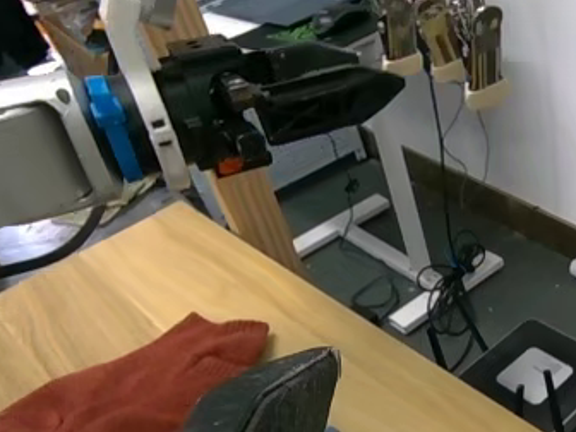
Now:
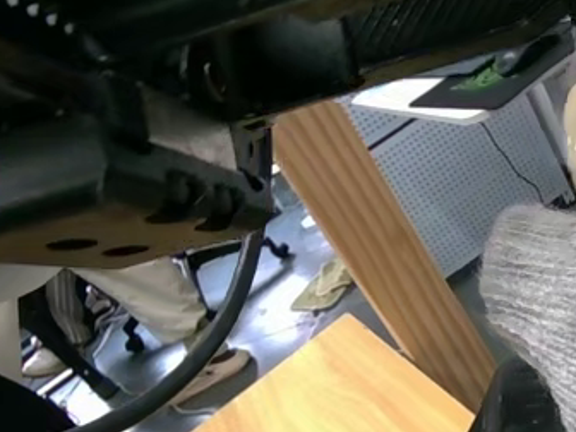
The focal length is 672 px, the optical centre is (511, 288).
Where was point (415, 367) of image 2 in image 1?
[241, 240]
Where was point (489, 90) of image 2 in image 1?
[304, 45]
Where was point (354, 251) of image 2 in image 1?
hidden
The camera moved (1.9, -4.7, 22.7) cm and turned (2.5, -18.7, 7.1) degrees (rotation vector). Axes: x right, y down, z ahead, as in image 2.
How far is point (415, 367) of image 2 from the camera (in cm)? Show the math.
In image 1: (241, 240)
Lens distortion: small
Without the rotation = (241, 240) rotated by (-2.5, 18.7, -7.1) degrees = (472, 290)
Shift in y = 290 - 367 = -77 px
Pixels from centre = 290 - 288 = 2 px
Depth = (focal length × move down - pixels from centre × move ahead) / shift = (672 × (-4.7) - 2 × 22.7) / (-77) = (-3158.4 - 45.4) / (-77) = -3203.8 / (-77) = 41.6 cm
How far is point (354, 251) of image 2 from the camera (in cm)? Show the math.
In image 1: hidden, so can't triangulate
Depth ≈ 37.4 cm
